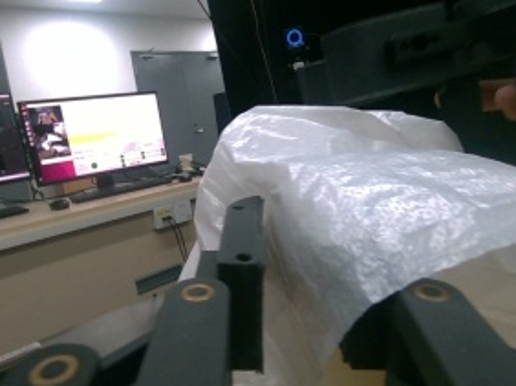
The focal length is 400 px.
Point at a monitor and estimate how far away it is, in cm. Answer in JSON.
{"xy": [92, 134], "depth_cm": 172.5}
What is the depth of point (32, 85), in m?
3.70
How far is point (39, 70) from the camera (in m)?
3.73
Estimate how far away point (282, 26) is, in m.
1.47
